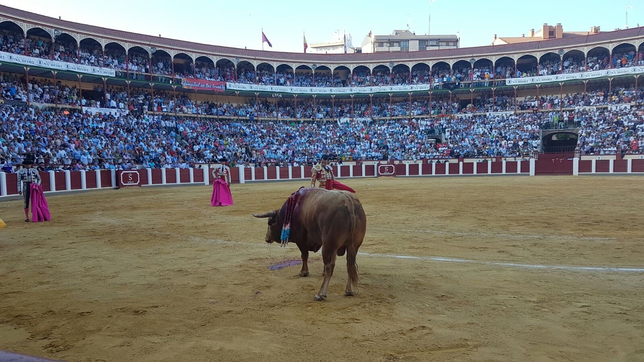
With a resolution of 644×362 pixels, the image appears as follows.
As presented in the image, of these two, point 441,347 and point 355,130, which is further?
point 355,130

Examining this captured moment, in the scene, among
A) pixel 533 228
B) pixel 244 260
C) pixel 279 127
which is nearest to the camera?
pixel 244 260

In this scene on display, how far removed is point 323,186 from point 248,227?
1623 mm

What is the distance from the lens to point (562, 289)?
12.5 ft

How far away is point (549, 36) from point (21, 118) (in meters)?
50.7

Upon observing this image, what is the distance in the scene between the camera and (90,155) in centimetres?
2058

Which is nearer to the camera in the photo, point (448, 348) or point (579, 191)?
point (448, 348)

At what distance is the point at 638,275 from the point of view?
422 cm

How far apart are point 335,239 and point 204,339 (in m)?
1.44

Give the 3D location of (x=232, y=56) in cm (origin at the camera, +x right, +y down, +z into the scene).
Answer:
(-708, -984, 3291)

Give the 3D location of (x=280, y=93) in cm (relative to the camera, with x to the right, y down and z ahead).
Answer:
(-336, -713, 3391)

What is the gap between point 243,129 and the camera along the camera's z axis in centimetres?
3077

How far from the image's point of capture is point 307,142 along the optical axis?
31.6 meters

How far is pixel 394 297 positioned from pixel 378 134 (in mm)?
29851

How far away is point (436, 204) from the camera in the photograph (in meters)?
11.0

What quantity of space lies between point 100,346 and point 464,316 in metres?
2.60

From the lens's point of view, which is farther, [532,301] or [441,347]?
[532,301]

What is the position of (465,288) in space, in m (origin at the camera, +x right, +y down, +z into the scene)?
(1.36, 1.02, 3.93)

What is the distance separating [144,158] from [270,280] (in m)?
21.0

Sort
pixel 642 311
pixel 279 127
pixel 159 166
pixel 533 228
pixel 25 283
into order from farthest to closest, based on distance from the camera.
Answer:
1. pixel 279 127
2. pixel 159 166
3. pixel 533 228
4. pixel 25 283
5. pixel 642 311

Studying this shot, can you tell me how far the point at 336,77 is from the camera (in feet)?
124

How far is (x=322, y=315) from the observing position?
3.30 m

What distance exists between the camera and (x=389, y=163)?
29094mm
